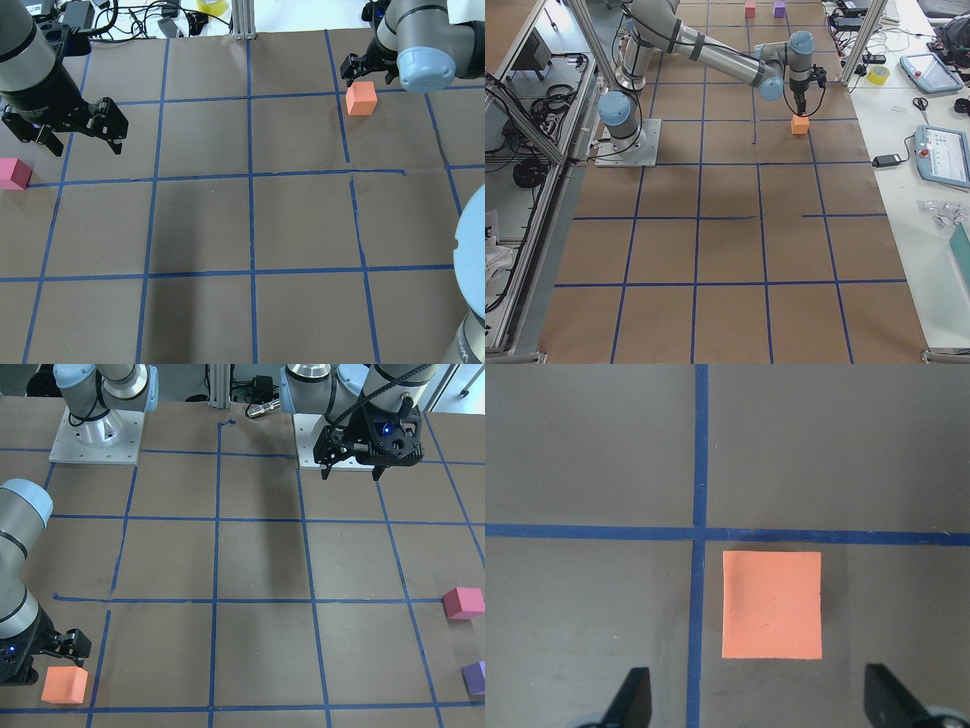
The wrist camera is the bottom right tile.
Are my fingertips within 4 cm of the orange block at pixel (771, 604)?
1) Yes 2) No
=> 2
